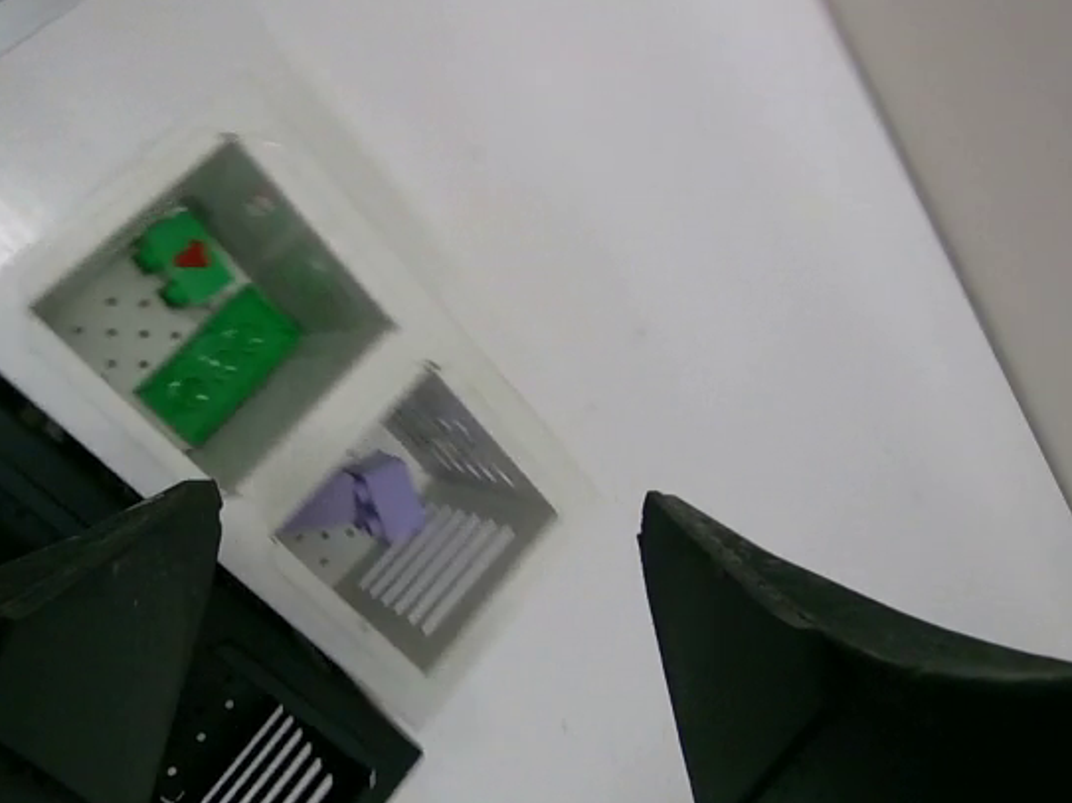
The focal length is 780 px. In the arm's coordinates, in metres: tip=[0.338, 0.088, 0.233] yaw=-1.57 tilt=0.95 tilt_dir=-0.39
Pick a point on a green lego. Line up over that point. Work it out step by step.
Green lego: pixel (177, 250)
Spot straight below the gripper: (289, 461)
Gap right in the picture ≈ -0.024 m
Gap up in the picture ≈ 0.070 m
Picture right, in the arm's axes = (cos(yaw), sin(yaw)) = (cos(-1.57), sin(-1.57)) = (0.001, -1.000)
Picture up, in the arm's axes = (-sin(yaw), cos(yaw)) = (1.000, 0.001)
Move = gap right · picture right + gap up · picture up = -0.024 · (0.001, -1.000) + 0.070 · (1.000, 0.001) = (0.070, 0.024) m
New position = tip + move = (0.338, 0.088) + (0.070, 0.024) = (0.408, 0.112) m
Distance to move = √(0.070² + 0.024²) = 0.074 m
Lined up already (within 0.02 m)? 0.074 ≥ 0.02, so no
